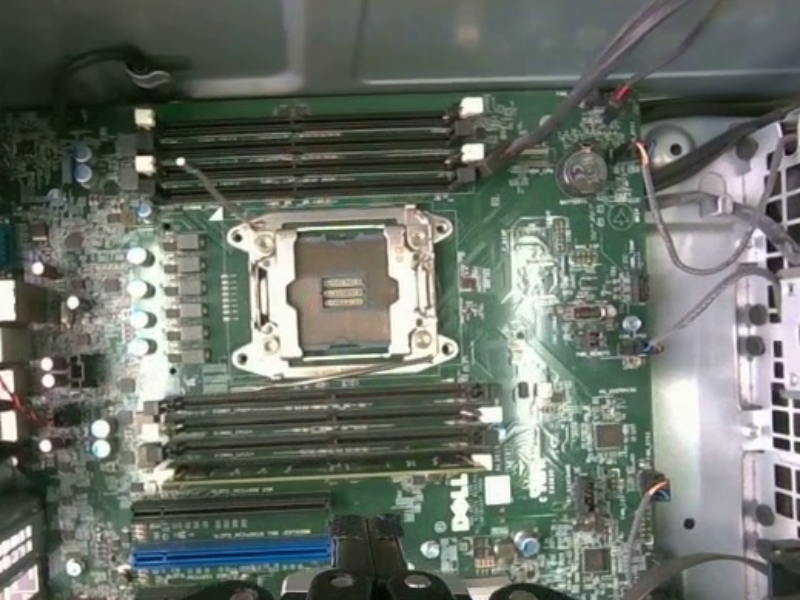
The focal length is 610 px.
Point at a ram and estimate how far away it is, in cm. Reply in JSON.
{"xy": [315, 460], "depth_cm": 27.9}
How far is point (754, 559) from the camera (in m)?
0.301
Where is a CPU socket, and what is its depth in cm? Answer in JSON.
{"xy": [332, 293], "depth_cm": 27.7}
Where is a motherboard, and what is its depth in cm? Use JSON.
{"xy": [529, 281], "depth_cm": 28.1}
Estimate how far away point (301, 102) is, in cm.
27.7
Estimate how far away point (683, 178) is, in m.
0.297
